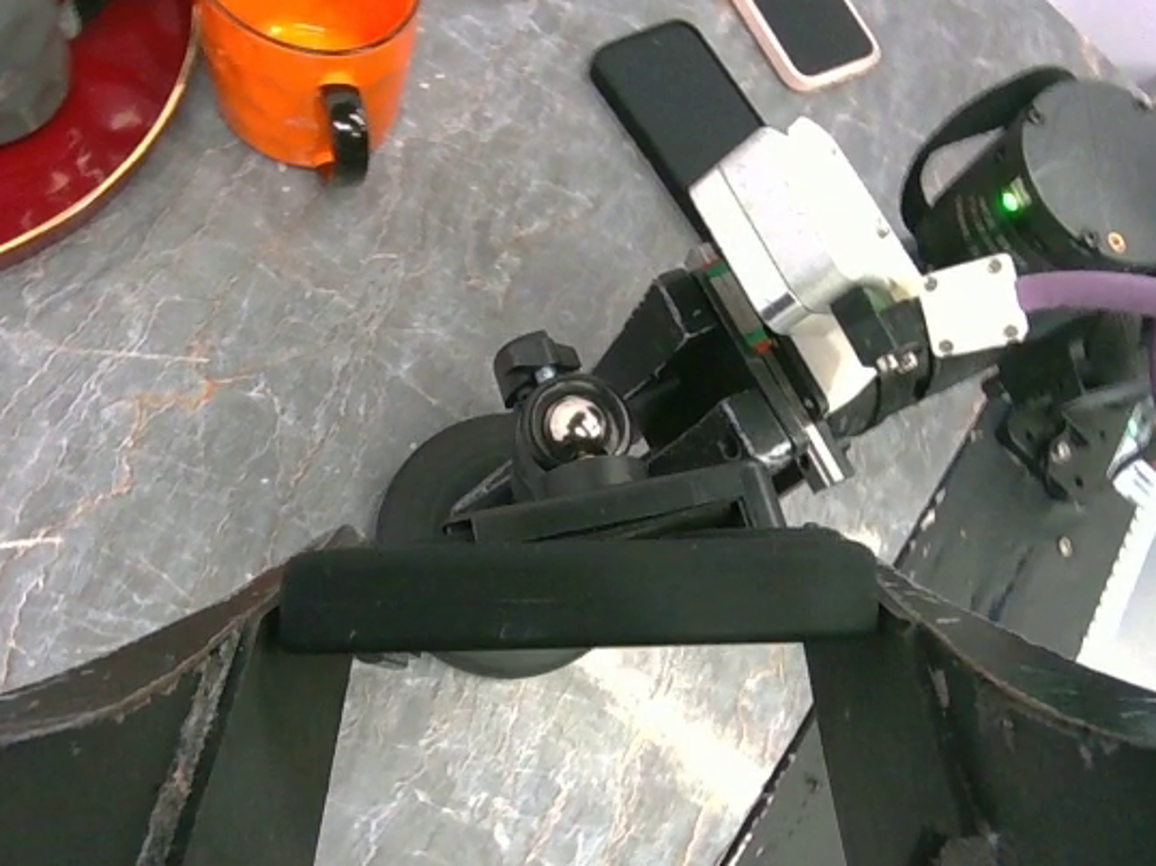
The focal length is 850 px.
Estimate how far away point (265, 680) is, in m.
0.098
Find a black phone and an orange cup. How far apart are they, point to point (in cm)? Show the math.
Black phone: pixel (660, 80), depth ≈ 46.2 cm
Orange cup: pixel (308, 5), depth ≈ 38.9 cm
Gap in the image plane ≈ 17.0 cm
Depth gap = 46.2 − 38.9 = 7.3 cm
Total distance = √(gap in the image plane² + depth gap²) = √(17.0² + 7.3²) = 18.5 cm
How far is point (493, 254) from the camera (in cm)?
40.9
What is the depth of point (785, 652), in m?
0.397
